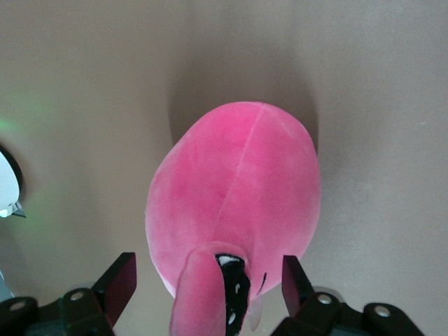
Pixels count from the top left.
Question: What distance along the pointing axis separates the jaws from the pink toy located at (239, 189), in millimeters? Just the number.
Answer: 11

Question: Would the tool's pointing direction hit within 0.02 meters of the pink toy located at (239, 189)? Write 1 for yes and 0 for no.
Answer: 0

